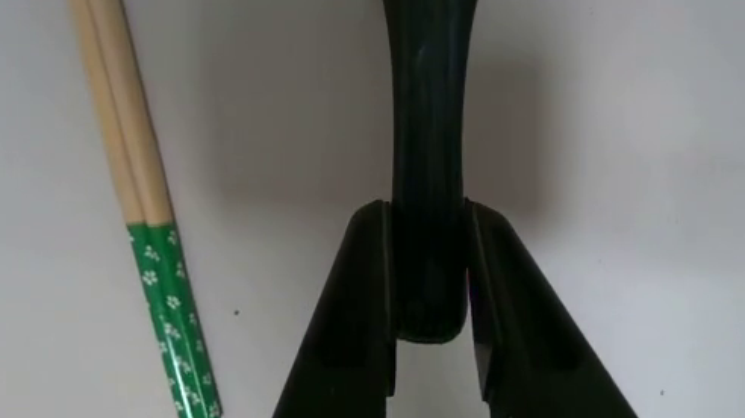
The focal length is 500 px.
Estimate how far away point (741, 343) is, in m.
0.18
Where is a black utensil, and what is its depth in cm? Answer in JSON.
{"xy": [424, 126], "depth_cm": 11.4}
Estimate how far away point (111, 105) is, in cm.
16.0
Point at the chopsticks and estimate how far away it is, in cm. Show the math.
Position in the image: (137, 187)
Opposite edges: (118, 198), (166, 186)
Span in pixels = sqrt((166 - 118)^2 + (198 - 186)^2) = 49 px
True span: about 1.7 cm
Distance from the camera = focal length * true span / span in pixels = 500 * 1.7 / 49 = 17.3 cm
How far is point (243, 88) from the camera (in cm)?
16.4
